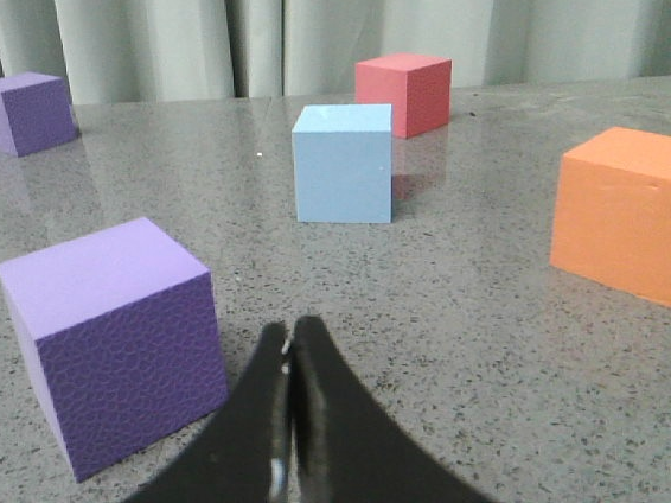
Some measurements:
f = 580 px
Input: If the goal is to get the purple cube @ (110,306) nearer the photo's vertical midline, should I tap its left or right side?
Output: left
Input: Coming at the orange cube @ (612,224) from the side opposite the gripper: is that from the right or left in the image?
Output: right
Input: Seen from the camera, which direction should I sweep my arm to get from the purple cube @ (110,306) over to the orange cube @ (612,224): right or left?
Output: right
